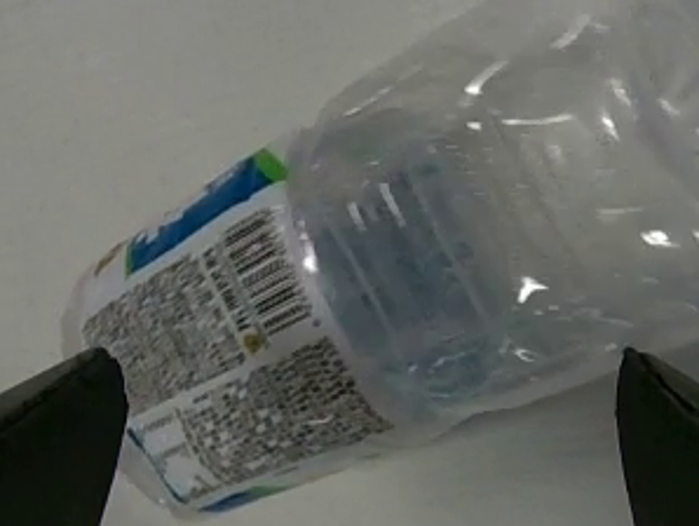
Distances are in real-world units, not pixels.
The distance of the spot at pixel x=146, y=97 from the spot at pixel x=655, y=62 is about 16cm.
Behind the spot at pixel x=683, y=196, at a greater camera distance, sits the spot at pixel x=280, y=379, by 3cm.
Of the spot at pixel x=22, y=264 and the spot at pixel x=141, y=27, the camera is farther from the spot at pixel x=22, y=264.
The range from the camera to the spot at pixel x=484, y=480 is 23cm.
